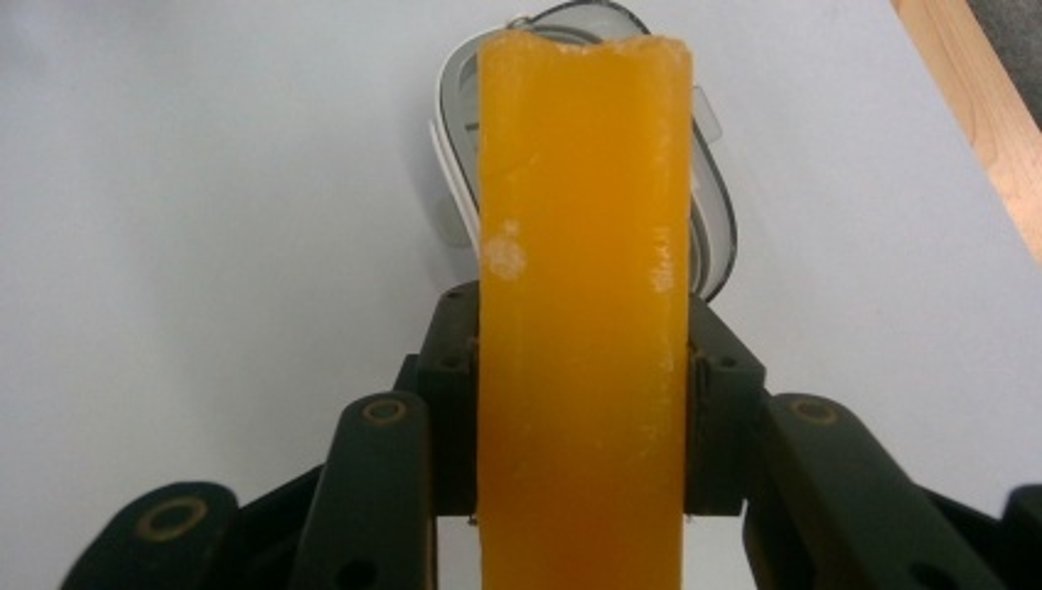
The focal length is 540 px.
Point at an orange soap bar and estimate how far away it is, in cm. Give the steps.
Location: (583, 156)
Edges: (481, 310), (687, 312)
Span in the image = sqrt((687 - 481)**2 + (312 - 310)**2) = 206 px
True span ~ 3.0 cm
Depth = focal length * true span / span in the image = 540 * 3.0 / 206 = 7.9 cm
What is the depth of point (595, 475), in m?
0.075
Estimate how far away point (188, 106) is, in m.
0.231
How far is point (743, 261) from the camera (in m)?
0.239
